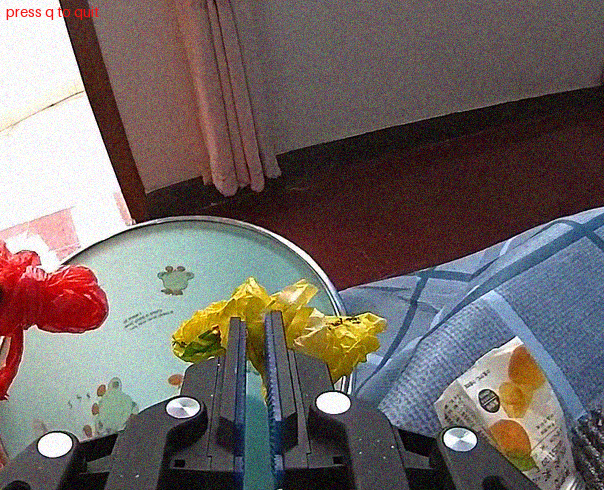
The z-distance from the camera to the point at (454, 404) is 15.3 centimetres.
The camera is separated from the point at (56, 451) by 6.0 centimetres.
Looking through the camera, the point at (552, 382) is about 16.8 centimetres away.
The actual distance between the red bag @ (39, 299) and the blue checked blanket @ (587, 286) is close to 30.8 centimetres.
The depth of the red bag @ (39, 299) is 17.8 centimetres.
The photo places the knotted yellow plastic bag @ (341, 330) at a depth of 14.1 centimetres.
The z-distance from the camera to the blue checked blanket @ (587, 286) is 20.5 centimetres.
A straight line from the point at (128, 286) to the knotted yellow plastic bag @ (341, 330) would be 22.1 centimetres long.
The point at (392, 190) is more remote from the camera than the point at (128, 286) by 101.3 centimetres.
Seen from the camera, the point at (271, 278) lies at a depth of 28.5 centimetres.
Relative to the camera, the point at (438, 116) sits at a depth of 143.9 centimetres.
